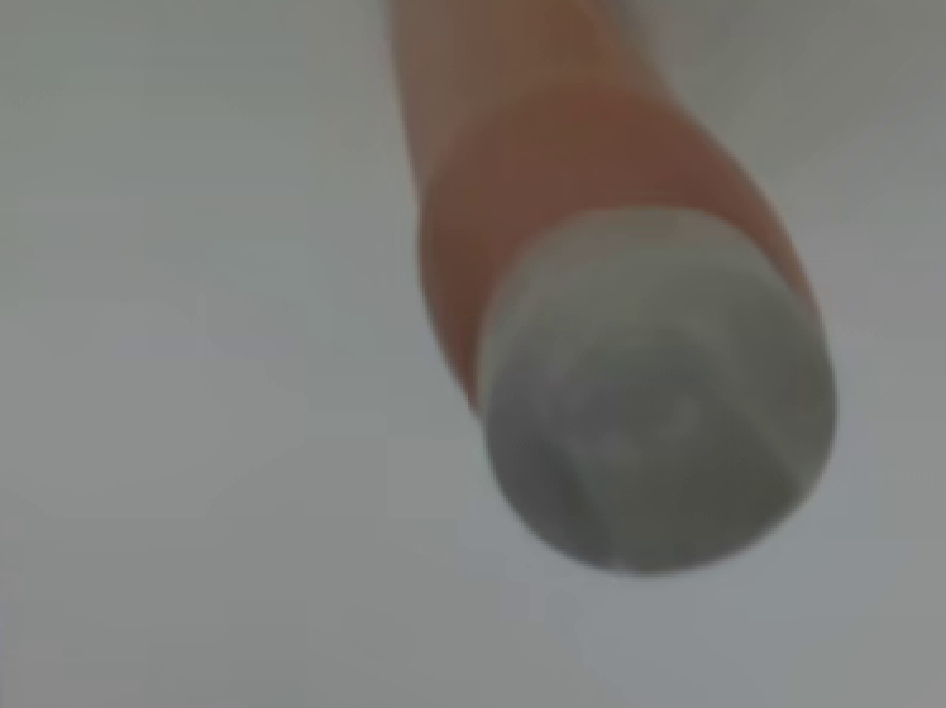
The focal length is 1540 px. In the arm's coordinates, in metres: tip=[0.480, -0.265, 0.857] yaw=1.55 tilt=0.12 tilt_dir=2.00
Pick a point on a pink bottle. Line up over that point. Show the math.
Pink bottle: at (608, 281)
Where the gripper would land: (369, 62)
Offset right in the picture: about 0.014 m
Offset up in the picture: about 0.011 m (measured parallel to the ground, though from here the point appears below the landing spot)
Picture right, in the arm's axes = (cos(yaw), sin(yaw)) = (cos(1.55), sin(1.55)) = (0.021, 1.000)
Picture up, in the arm's axes = (-sin(yaw), cos(yaw)) = (-1.000, 0.021)
Move = offset right * picture right + offset up * picture up = 0.014 * (0.021, 1.000) + 0.011 * (-1.000, 0.021) = (-0.011, 0.014) m
Goal = tip + move = (0.480, -0.265) + (-0.011, 0.014) = (0.469, -0.251) m
Distance to move = sqrt((-0.011)^2 + 0.014^2) = 0.018 m
Already lined up (within 0.02 m)? 0.018 < 0.02, so yes
